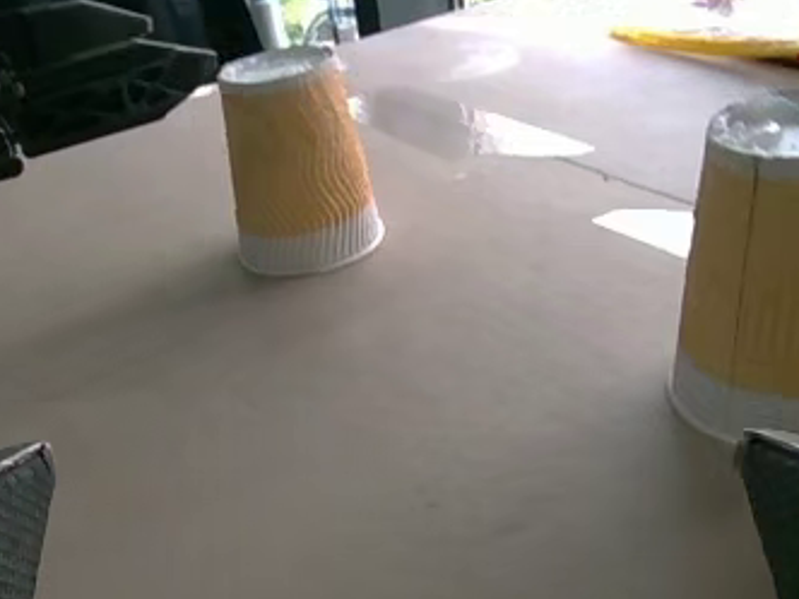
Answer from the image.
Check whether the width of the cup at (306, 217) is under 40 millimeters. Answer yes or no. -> no
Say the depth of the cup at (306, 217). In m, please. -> about 0.421 meters
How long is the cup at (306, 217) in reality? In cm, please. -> about 9.5 centimeters
